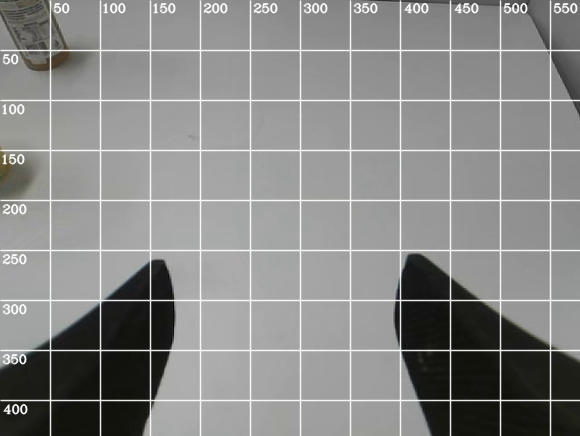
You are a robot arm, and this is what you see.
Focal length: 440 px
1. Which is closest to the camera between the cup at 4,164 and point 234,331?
point 234,331
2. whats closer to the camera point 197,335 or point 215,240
point 197,335
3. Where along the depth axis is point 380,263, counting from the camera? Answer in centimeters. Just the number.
36.6
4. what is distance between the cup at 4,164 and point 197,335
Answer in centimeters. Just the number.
25.5
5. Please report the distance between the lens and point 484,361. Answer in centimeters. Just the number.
7.7
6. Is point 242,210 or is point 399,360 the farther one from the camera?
point 242,210
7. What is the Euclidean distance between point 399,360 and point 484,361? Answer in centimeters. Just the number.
25.9
